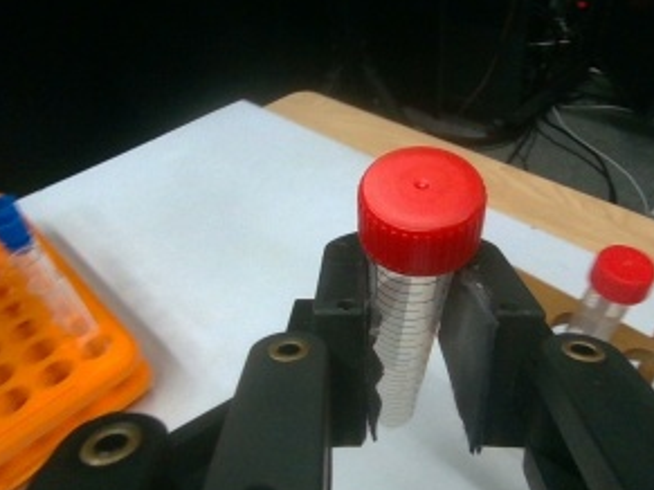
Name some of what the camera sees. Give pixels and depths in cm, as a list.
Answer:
- red cap [419,212]: 8.0 cm

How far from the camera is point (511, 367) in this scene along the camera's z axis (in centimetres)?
7.5

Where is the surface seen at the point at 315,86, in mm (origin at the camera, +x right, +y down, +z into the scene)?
(-34, -524, 1626)

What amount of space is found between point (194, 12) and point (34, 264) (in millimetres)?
1114

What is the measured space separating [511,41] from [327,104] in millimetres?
1024

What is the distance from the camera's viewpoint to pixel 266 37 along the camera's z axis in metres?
1.43

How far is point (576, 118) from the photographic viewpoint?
1.76 m

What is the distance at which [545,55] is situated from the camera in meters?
1.63

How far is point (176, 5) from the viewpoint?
1.15 metres

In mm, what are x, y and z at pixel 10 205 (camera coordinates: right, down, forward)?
(-170, -21, 273)

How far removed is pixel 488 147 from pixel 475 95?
215 millimetres

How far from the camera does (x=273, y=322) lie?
0.34 m

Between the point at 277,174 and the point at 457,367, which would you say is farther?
the point at 277,174

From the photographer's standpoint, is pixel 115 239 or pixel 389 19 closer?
pixel 115 239

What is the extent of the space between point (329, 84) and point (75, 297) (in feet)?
4.80

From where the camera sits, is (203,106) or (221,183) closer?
(221,183)

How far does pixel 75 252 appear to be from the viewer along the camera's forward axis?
1.390 feet

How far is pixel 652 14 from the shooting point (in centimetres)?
140.7
